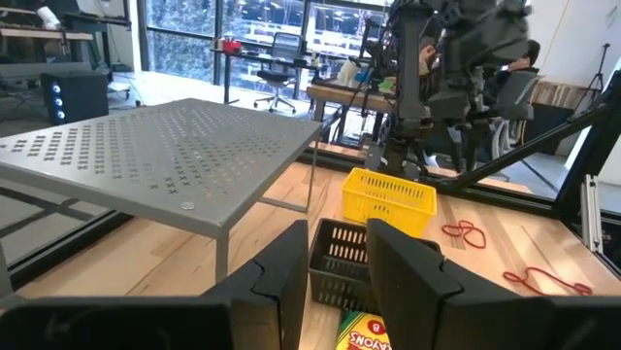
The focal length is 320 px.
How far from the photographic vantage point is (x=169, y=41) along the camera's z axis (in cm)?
442.6

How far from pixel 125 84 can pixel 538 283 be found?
194.69 inches

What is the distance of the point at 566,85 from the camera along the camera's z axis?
376.4 centimetres

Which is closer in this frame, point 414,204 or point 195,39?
point 414,204

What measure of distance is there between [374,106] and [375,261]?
1.912 meters

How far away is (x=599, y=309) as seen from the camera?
0.035 meters

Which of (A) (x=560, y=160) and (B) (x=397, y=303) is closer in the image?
(B) (x=397, y=303)

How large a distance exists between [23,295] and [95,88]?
3.683 metres

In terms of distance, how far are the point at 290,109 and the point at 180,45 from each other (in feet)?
6.154

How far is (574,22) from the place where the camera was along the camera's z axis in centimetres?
350.5

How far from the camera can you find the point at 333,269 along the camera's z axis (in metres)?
0.399

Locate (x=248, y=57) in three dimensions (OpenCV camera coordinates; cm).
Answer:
(-85.7, -161.6, 421.8)

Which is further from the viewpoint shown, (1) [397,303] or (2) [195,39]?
(2) [195,39]

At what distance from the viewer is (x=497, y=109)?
0.455m

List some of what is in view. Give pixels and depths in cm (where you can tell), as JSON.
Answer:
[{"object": "crayon box", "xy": [364, 334], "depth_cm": 30.8}, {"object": "black bin", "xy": [340, 255], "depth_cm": 42.3}, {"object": "yellow bin", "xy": [388, 198]}]

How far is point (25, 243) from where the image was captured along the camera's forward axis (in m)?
1.543

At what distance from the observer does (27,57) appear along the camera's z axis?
10.134ft

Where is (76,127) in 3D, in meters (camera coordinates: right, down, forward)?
(-0.244, -0.052, 0.321)
